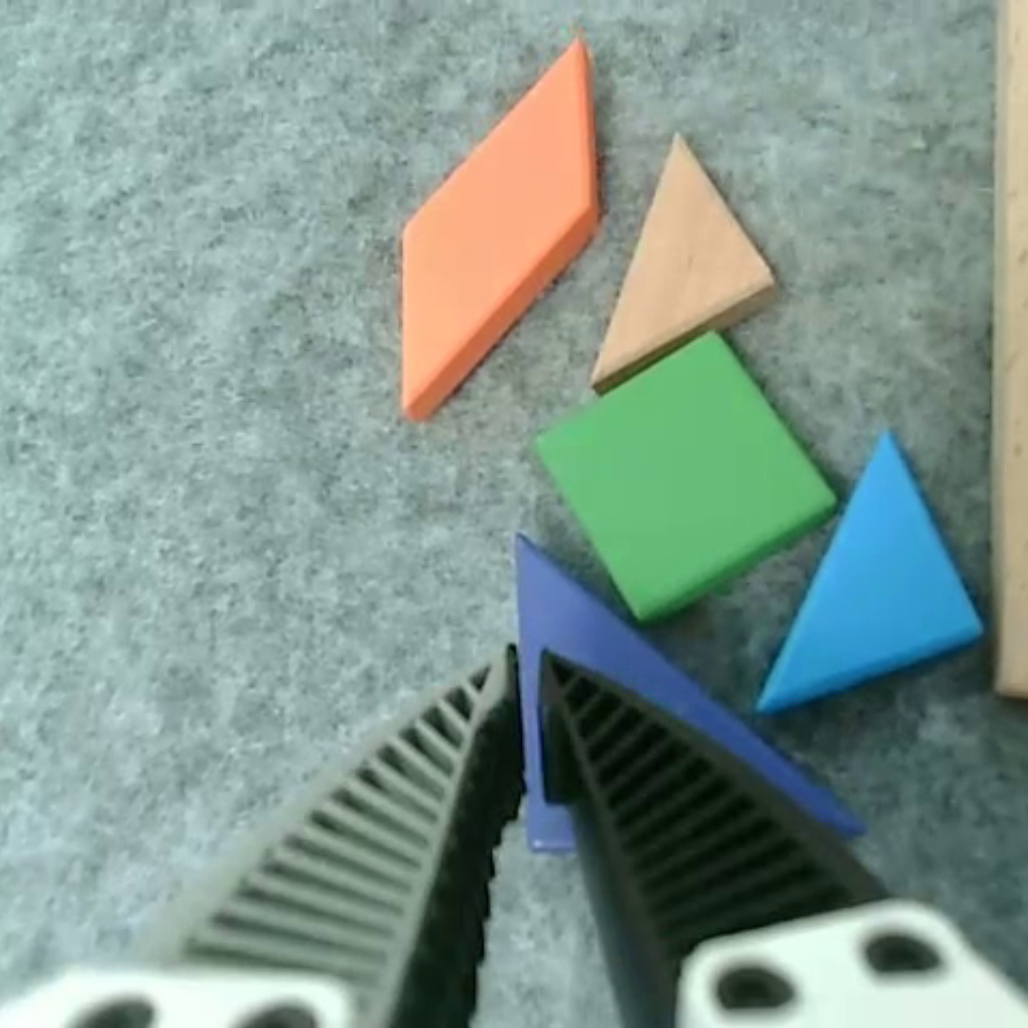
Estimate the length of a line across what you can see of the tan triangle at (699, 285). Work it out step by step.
Physical span: about 2.4 cm
Edge pixels: (629, 261), (761, 307)
Span in the image = sqrt((761 - 629)^2 + (307 - 261)^2) = 140 px
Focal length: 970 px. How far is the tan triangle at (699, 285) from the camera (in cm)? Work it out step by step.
Distance from the camera = focal length * physical span / span in the image = 970 * 2.4 / 140 = 16.6 cm
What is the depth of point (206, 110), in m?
0.194
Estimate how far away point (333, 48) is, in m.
0.193
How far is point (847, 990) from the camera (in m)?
0.068
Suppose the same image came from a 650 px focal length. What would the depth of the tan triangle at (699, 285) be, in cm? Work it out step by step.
Distance from the camera = focal length * physical span / span in the image = 650 * 2.4 / 140 = 11.1 cm
